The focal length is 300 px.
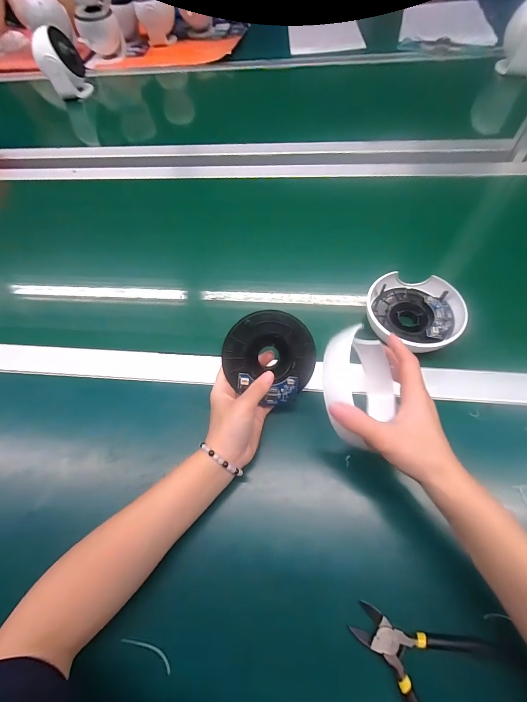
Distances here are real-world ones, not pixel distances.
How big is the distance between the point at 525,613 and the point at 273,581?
19.1 cm

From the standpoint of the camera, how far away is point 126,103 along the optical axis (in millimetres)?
1022

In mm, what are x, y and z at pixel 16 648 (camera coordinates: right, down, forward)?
(-182, 220, 224)

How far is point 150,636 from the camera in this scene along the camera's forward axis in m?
0.265

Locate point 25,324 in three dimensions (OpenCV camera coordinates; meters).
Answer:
(-0.600, -0.066, 0.767)

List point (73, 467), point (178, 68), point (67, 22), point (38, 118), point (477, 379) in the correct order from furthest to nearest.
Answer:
point (38, 118) → point (178, 68) → point (67, 22) → point (477, 379) → point (73, 467)

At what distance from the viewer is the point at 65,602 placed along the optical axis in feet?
0.796

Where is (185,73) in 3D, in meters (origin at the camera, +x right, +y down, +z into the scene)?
(-0.268, -0.948, 1.038)

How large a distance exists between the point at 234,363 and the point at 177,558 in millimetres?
198

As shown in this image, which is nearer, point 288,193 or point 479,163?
point 479,163

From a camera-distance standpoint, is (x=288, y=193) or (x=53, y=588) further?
(x=288, y=193)

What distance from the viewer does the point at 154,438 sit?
0.353 m

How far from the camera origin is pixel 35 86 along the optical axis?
116.8 cm

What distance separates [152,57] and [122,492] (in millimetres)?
1290

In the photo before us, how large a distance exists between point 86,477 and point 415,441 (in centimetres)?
34.3

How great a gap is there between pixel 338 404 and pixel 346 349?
5.0 centimetres

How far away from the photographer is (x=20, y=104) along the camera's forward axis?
116.0cm

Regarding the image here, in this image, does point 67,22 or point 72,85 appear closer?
point 72,85

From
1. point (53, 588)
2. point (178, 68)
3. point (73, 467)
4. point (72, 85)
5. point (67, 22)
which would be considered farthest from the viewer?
point (178, 68)

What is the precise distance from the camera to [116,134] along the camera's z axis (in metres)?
1.053

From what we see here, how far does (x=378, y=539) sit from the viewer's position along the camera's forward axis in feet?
0.985

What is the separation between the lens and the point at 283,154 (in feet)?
2.730

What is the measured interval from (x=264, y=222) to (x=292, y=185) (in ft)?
0.500
